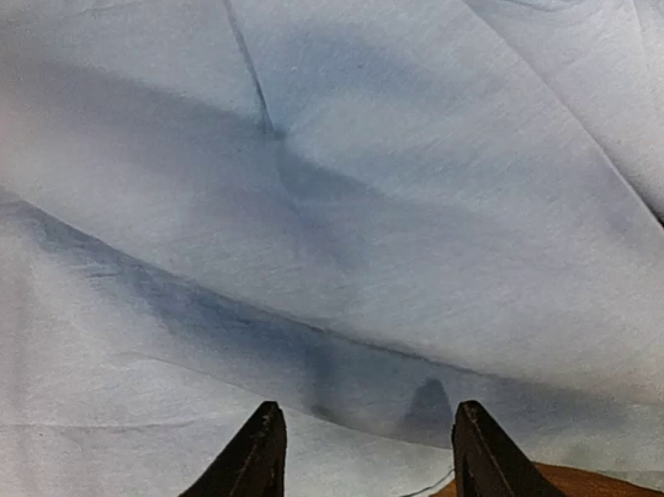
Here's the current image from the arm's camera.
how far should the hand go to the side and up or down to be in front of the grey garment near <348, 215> left 7 mm, then up 23 mm
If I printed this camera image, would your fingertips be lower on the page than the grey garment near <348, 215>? yes
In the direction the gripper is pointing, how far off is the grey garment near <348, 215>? 71 mm
